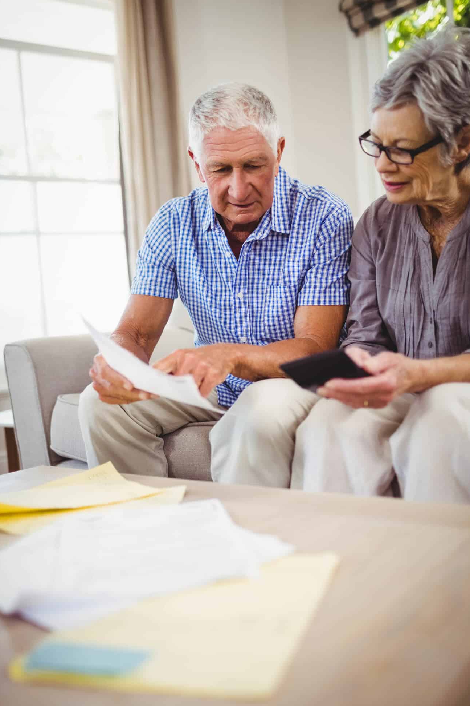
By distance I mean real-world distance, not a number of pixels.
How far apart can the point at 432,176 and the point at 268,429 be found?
0.58m

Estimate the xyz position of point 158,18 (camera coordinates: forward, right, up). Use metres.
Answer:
(3.59, -0.41, 1.77)

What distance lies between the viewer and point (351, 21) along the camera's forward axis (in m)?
3.72

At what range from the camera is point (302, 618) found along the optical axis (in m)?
0.51

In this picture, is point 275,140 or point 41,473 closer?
point 41,473

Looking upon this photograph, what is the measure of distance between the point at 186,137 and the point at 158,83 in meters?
0.31

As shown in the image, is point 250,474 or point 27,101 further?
point 27,101

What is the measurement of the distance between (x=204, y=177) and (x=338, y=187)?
2.44m

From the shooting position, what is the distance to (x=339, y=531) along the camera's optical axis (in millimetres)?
723

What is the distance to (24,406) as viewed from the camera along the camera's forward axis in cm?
203

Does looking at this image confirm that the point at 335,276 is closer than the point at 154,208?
Yes

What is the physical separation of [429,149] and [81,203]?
269cm

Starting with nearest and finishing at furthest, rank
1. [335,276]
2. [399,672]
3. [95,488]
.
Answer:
[399,672]
[95,488]
[335,276]

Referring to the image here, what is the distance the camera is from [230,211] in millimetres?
1631

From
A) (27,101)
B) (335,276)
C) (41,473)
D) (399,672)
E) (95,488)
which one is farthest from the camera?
(27,101)

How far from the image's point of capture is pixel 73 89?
142 inches

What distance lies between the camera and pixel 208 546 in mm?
653

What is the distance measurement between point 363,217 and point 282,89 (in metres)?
2.90

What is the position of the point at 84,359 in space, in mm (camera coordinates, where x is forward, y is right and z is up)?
(2109, -474, -20)

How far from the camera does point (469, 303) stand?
1336 mm

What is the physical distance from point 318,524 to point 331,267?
95 cm

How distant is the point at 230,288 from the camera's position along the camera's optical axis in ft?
5.56

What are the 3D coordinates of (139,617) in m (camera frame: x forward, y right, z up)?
(0.52, -0.07, -0.20)
